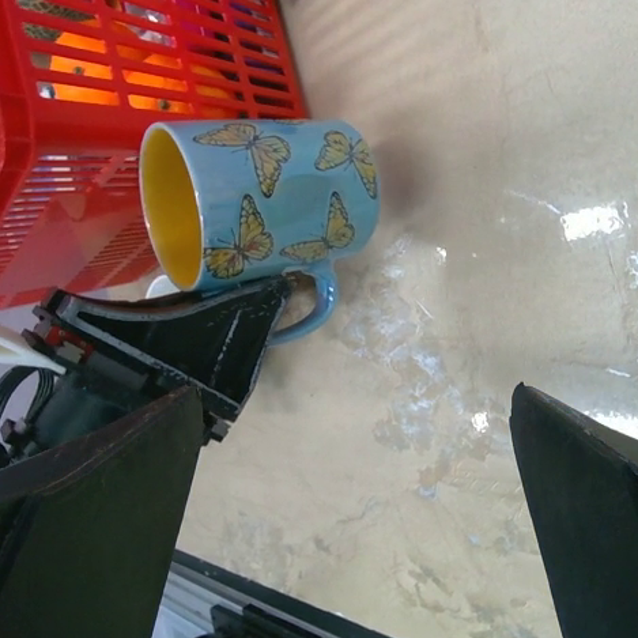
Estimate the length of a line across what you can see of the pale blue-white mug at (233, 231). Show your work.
Physical size: about 12.7 cm
Opposite edges: (148, 231), (372, 231)
Apparent size = 372 - 148 = 224 px
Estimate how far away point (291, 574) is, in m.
0.56
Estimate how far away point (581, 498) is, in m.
0.10
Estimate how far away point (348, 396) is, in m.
0.45
